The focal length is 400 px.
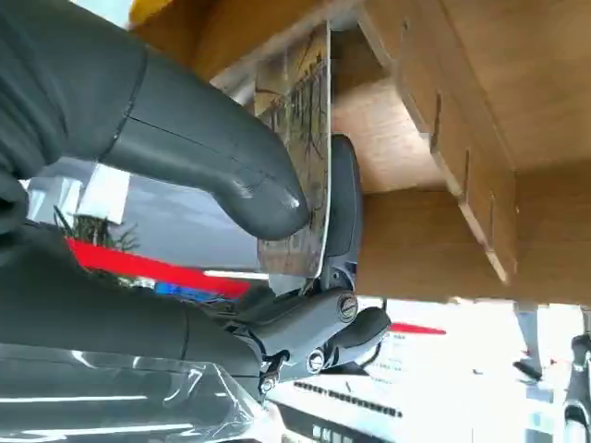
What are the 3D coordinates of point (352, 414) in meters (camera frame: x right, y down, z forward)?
(0.761, 2.595, 5.297)

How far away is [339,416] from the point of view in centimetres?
539.5

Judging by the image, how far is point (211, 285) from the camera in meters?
1.085

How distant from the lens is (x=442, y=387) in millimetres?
4791

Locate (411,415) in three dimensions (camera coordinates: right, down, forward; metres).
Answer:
(1.426, 2.396, 4.840)

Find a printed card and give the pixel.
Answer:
[298, 101]

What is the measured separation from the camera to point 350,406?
5352mm

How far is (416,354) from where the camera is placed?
5.059 meters

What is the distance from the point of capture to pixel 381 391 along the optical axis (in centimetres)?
516.0

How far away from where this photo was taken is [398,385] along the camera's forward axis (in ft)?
16.608

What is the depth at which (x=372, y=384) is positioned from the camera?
5263 mm
